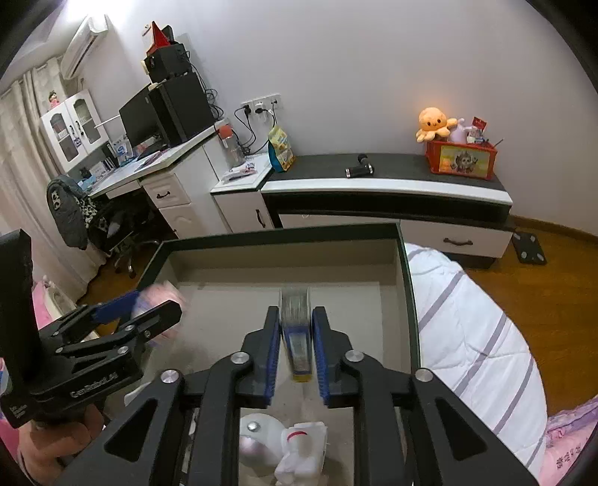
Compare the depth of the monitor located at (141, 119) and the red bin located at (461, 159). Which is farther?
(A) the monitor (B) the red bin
(A)

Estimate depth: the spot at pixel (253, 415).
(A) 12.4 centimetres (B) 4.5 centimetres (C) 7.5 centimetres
(A)

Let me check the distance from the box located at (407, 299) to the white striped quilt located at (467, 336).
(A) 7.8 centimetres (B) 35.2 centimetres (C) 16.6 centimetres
(A)

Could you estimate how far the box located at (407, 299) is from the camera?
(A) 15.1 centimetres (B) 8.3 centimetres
(A)

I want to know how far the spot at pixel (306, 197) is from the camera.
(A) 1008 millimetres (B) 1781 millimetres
(A)

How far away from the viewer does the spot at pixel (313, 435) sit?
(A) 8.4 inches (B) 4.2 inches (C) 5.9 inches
(B)

